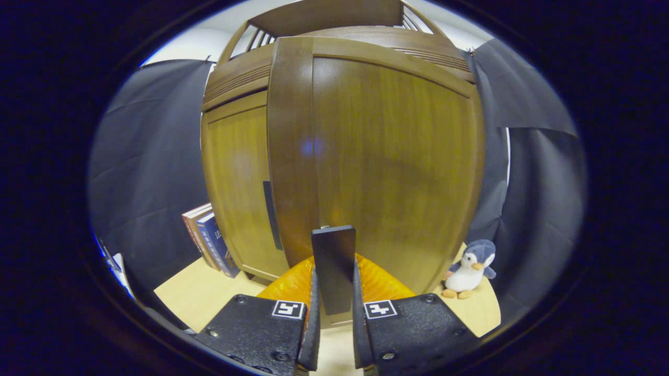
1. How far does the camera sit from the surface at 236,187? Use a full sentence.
The surface at 236,187 sits 29.9 cm from the camera.
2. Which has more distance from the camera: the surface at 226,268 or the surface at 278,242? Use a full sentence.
Of the surface at 278,242 and the surface at 226,268, the camera is farther from the surface at 226,268.
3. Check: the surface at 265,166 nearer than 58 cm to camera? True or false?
true
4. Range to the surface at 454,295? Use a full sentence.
From the lens, the surface at 454,295 is about 30.8 cm away.
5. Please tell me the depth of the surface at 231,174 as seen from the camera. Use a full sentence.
Seen from the camera, the surface at 231,174 lies at a depth of 29.0 cm.
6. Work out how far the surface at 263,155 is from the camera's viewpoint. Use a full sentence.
From the viewpoint of this photo, the surface at 263,155 is 25.8 cm away.
